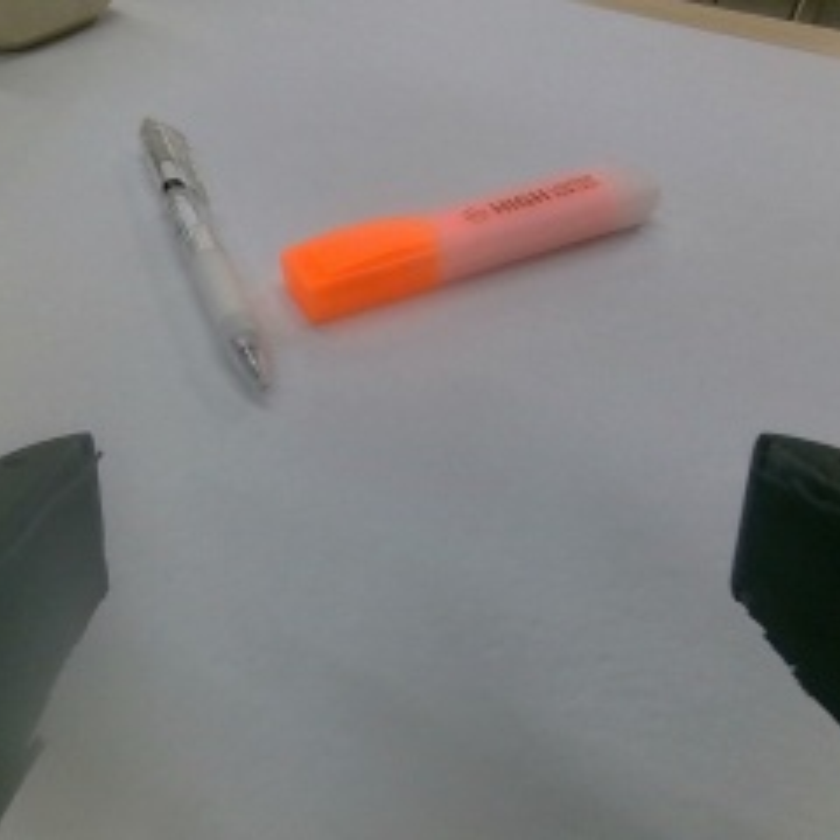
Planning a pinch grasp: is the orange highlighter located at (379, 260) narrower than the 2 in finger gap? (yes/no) Yes.
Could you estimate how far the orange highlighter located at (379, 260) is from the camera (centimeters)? 20.8
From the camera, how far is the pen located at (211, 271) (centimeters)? 21.2
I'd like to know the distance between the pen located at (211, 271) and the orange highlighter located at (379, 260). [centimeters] 4.7
